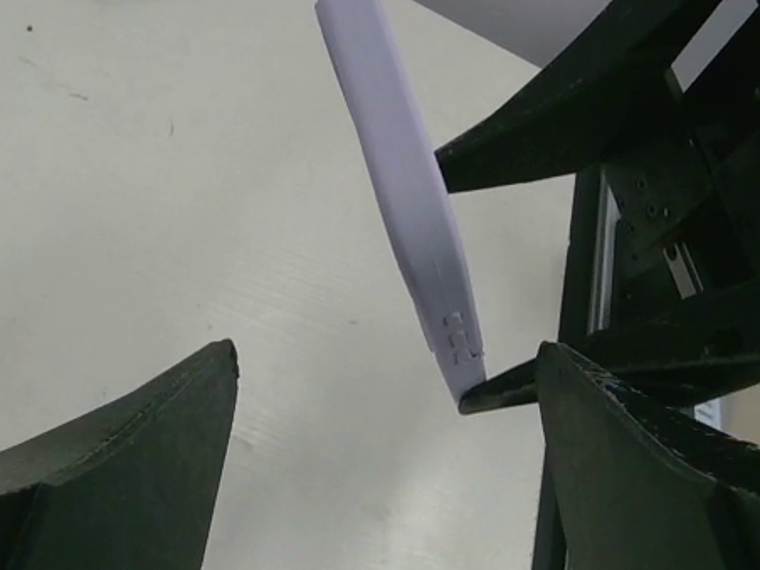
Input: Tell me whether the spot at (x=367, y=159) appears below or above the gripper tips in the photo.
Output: above
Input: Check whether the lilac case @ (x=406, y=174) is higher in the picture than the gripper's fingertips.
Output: yes
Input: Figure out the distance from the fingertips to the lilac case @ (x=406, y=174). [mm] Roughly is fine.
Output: around 45 mm
